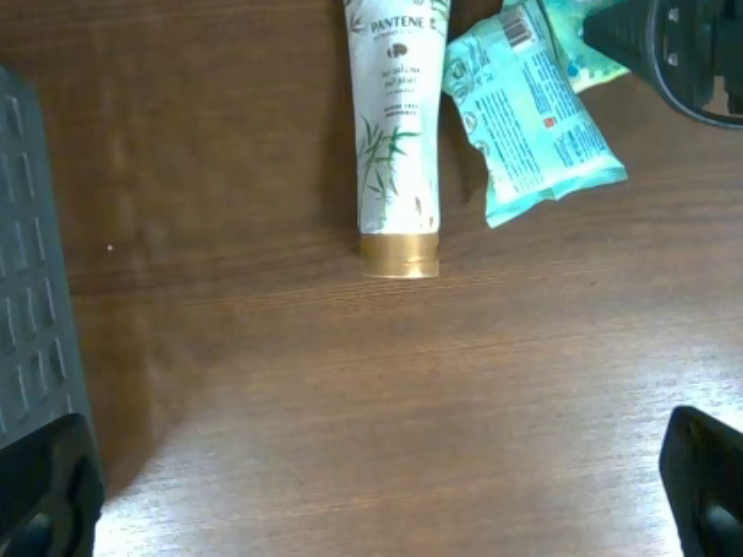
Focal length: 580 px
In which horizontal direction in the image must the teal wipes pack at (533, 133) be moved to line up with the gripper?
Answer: left
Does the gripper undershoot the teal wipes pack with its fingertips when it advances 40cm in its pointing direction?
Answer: no
